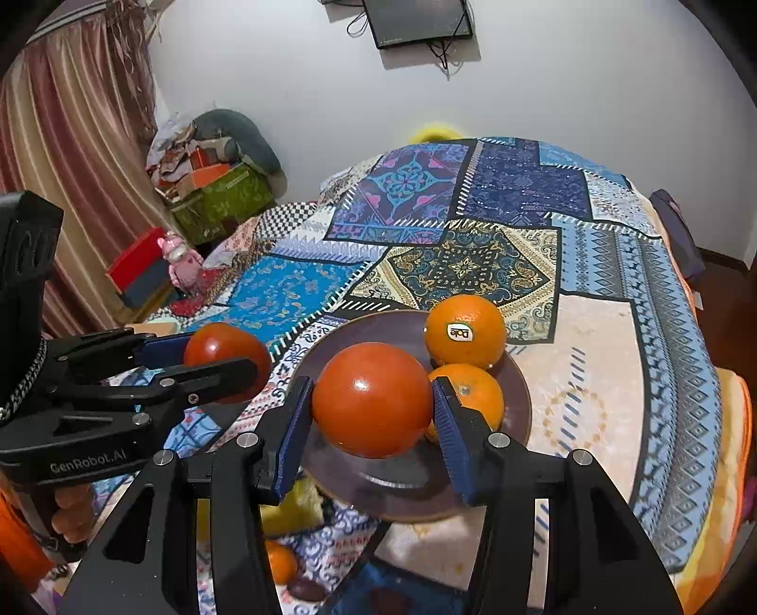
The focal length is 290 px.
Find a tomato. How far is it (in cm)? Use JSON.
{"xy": [372, 396], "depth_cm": 9.7}
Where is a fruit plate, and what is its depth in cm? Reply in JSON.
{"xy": [408, 487], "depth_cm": 17.2}
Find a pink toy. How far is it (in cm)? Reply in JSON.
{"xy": [185, 267], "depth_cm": 83.8}
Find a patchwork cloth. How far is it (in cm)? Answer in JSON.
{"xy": [532, 227], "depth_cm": 33.8}
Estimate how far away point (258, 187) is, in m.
1.46
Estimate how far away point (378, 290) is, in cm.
34.1
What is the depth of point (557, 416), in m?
0.18
